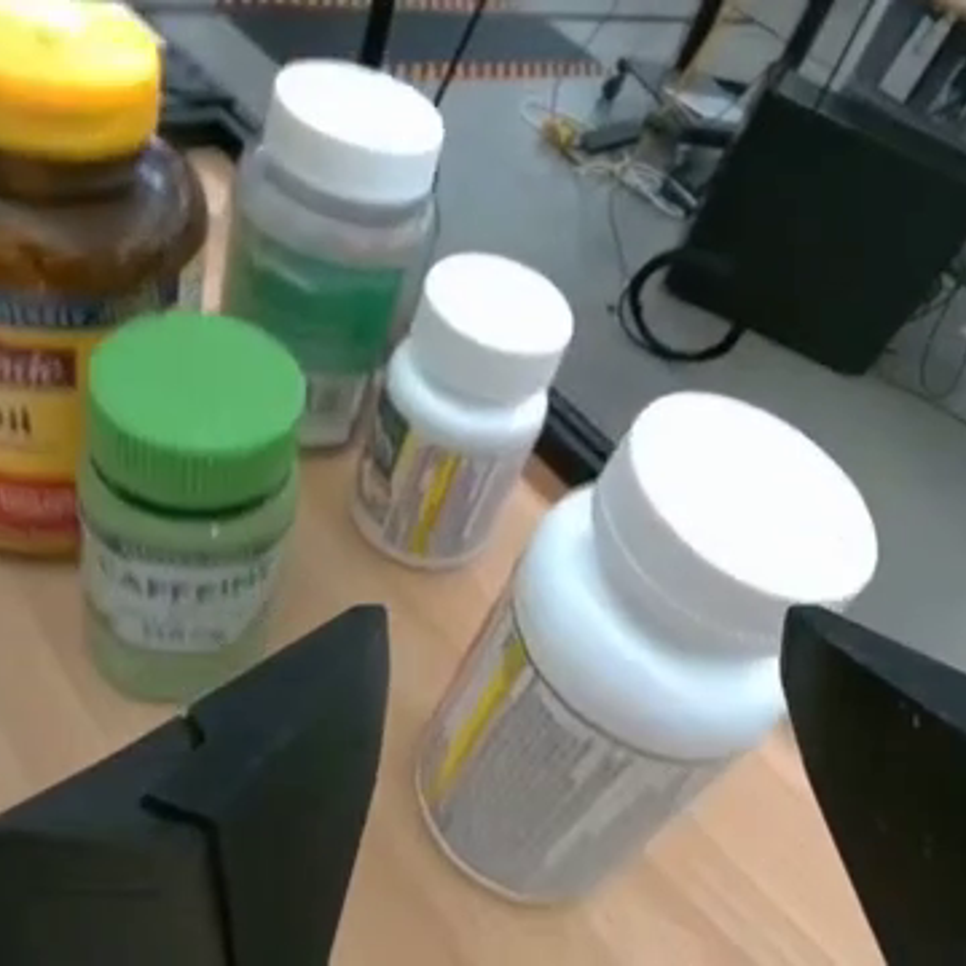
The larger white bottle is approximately 60 mm in width.
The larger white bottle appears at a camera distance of 165 mm.
